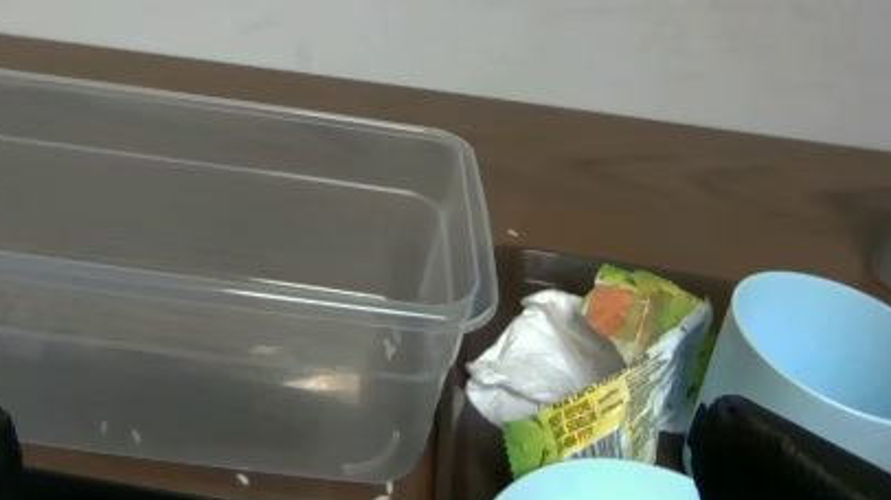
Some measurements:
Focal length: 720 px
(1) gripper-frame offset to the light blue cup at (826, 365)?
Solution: Right: 7.3in, down: 4.5in, forward: 5.9in
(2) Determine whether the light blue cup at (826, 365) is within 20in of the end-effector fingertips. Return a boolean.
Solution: True
